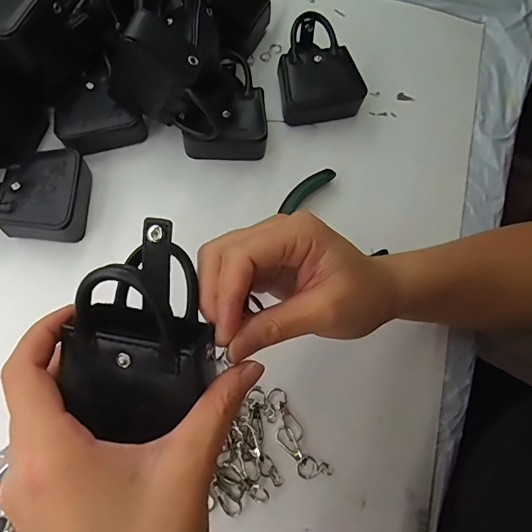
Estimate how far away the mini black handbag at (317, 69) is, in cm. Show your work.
Endpoints: (312, 11), (312, 124)
Actual span ≈ 11.2 cm
Span in the image = 124 - 11 = 113 px
Focal length ≈ 420 px
Depth = focal length * actual span / span in the image = 420 * 11.2 / 113 = 41.6 cm
